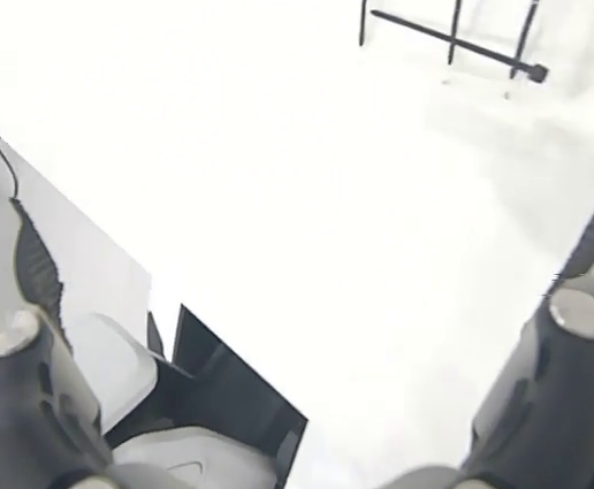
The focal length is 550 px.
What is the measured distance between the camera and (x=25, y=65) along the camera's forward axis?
1.447ft

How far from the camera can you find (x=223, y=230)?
0.314 m

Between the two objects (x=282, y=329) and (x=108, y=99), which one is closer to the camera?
(x=282, y=329)

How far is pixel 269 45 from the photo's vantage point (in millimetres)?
254

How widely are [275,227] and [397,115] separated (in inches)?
3.79

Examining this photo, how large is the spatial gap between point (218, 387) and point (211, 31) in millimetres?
800

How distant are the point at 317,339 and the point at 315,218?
6.6cm

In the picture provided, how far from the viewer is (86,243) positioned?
2002 millimetres

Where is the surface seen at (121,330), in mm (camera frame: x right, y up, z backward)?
(-206, -95, -647)

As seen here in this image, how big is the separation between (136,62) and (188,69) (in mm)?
56

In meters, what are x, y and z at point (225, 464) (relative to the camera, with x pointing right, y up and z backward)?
(-0.090, -0.281, -0.738)

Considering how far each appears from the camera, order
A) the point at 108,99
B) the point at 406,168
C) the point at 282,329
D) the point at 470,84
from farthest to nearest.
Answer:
the point at 108,99 → the point at 282,329 → the point at 406,168 → the point at 470,84

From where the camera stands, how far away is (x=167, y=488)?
2.91 inches

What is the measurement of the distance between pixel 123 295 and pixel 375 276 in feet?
5.888

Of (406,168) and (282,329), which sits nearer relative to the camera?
(406,168)

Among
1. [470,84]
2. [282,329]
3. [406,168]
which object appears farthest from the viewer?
[282,329]

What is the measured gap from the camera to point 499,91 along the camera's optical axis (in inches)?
7.39

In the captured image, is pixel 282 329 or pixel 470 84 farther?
pixel 282 329

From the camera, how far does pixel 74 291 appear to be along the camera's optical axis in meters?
2.178

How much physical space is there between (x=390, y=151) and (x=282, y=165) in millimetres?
66

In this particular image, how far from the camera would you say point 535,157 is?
0.186m

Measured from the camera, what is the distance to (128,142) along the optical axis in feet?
1.184

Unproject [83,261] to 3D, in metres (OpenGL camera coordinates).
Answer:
(-0.815, -0.040, -2.049)
